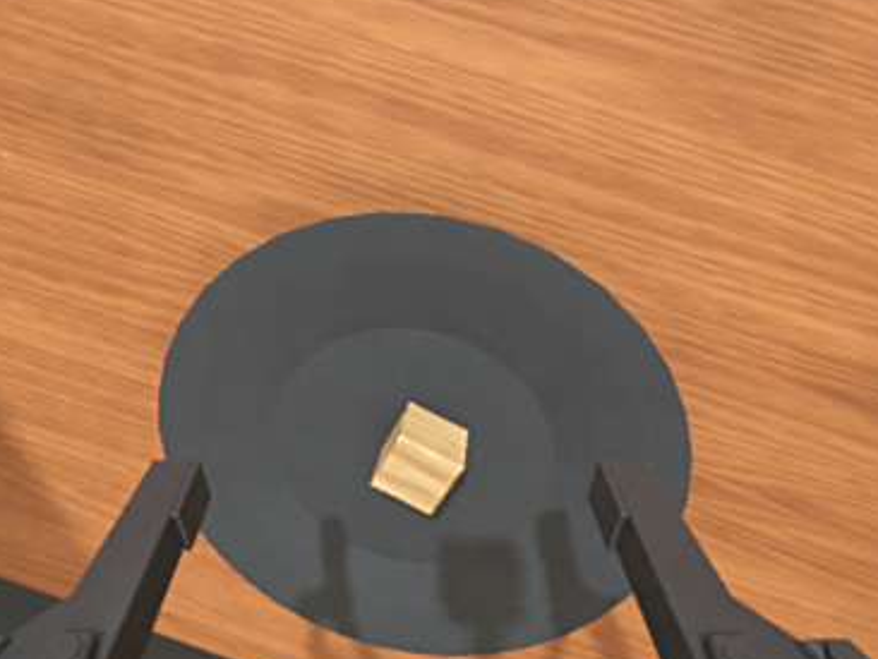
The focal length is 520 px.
hand lateral shift for the plate at (x=447, y=346) (cm; positive means right) ... +1.9
the cube at (x=421, y=458) left/right from fingers (cm; count right as positive) ... +0.9
sideways move to the point at (x=725, y=382) (cm; count right as positive) ... +11.8
the point at (x=380, y=602) side-to-side offset relative to the gripper (cm; use signs: + is right) ... -0.7
forward gap from the jaw tips along the tool axis to the cube at (x=421, y=458) (cm) ... 5.6
forward distance from the jaw tips along the tool axis to the point at (x=725, y=382) (cm) ... 7.2
